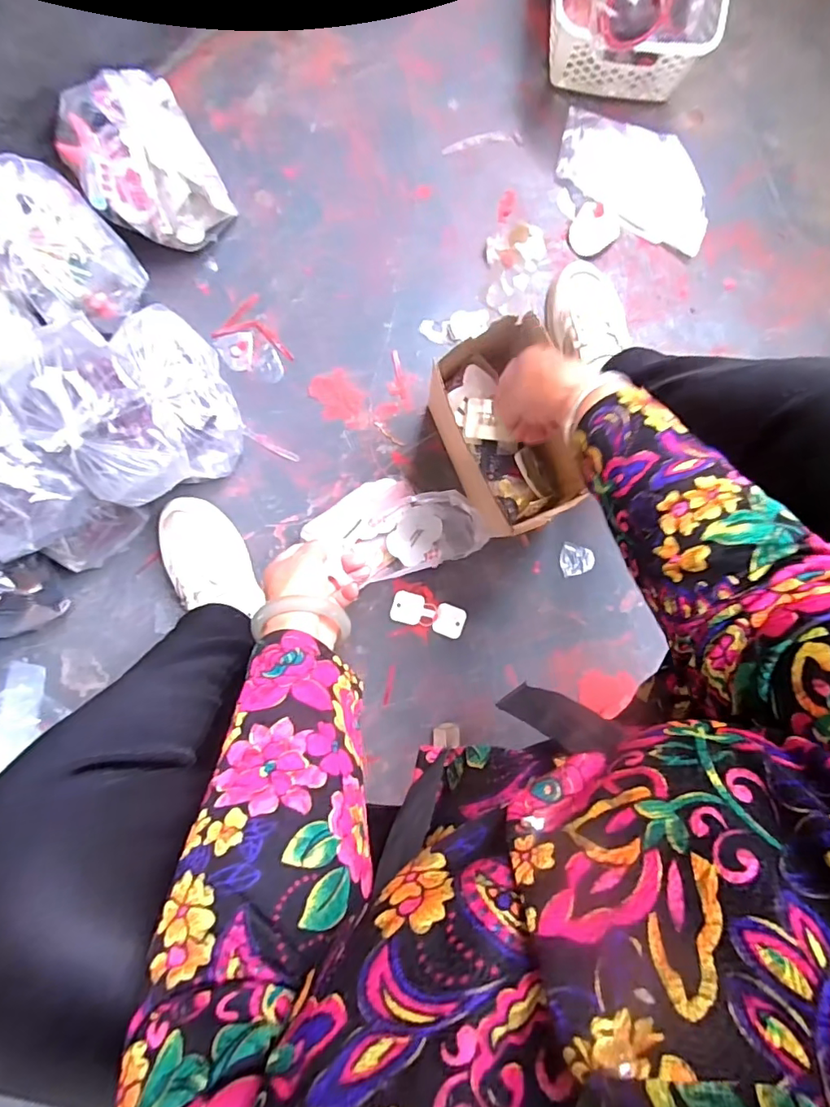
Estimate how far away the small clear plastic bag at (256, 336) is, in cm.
66.8
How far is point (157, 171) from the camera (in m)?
0.545
